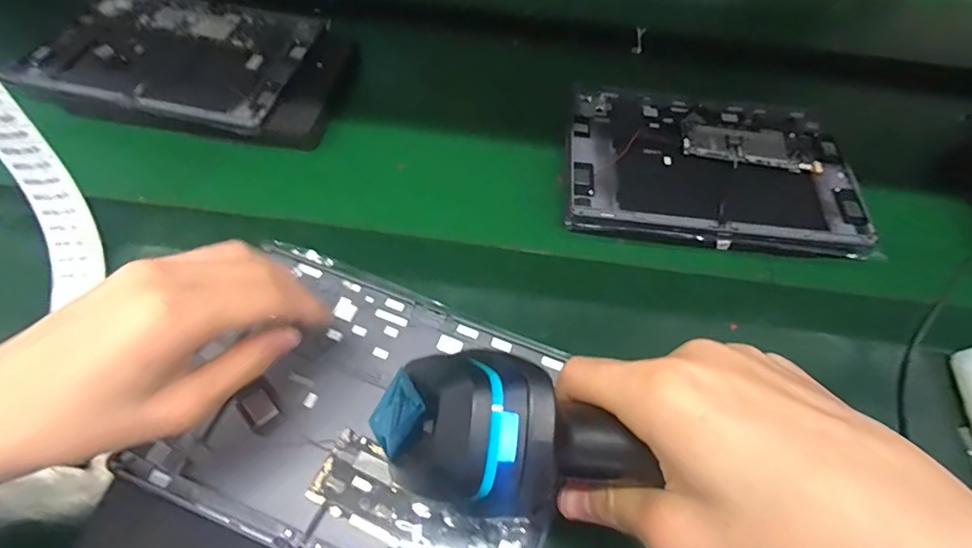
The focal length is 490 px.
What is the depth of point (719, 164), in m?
0.439
